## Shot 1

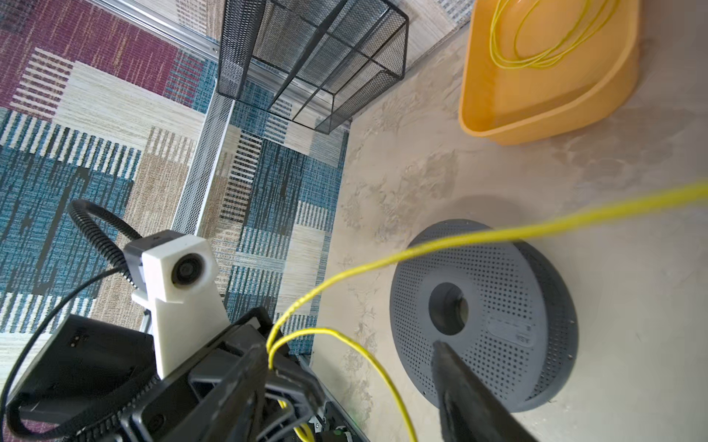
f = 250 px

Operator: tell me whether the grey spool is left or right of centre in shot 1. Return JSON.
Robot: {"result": "right"}
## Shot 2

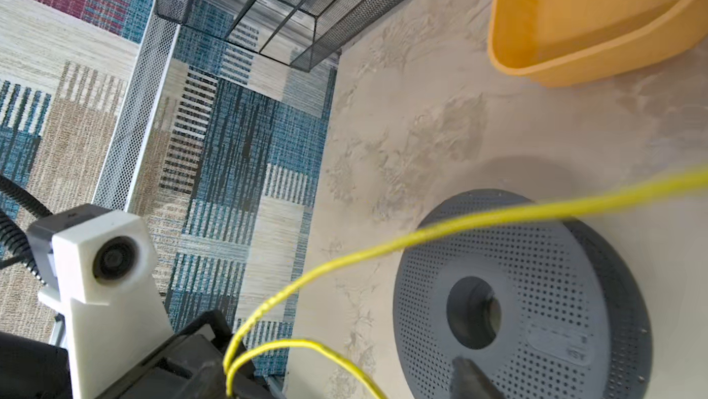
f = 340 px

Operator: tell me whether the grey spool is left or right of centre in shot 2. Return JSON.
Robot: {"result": "right"}
